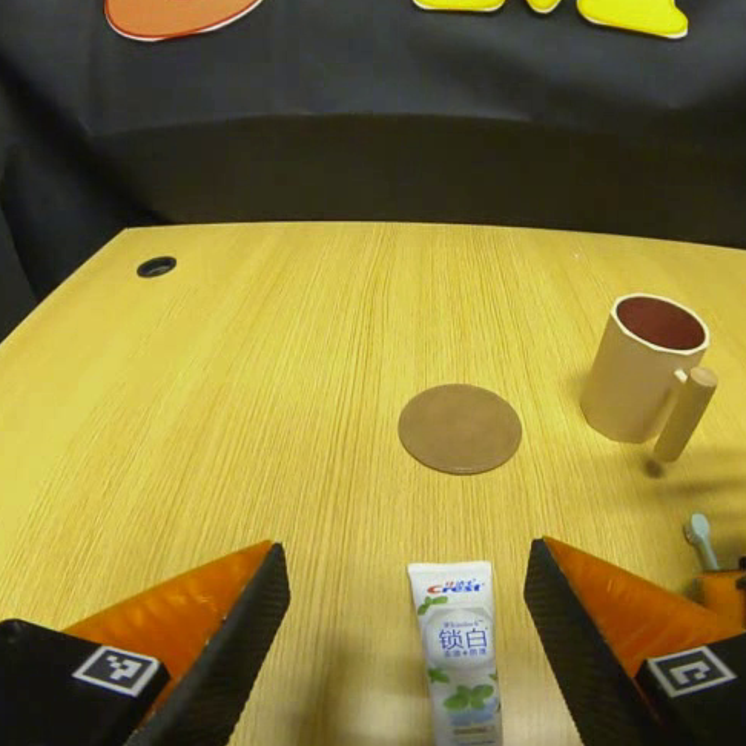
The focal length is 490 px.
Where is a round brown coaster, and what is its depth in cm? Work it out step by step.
Pixel: (459, 427)
Edges: (398, 429), (521, 429)
Apparent size = 521 - 398 = 123 px
Physical size ≈ 9.0 cm
Depth = focal length * physical size / apparent size = 490 * 9.0 / 123 = 35.9 cm
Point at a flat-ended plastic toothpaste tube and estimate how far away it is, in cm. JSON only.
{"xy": [453, 588], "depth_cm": 24.3}
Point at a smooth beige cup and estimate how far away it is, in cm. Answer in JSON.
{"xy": [650, 386], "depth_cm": 30.6}
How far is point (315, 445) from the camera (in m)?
0.335
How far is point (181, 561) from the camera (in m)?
0.252
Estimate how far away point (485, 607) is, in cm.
23.3
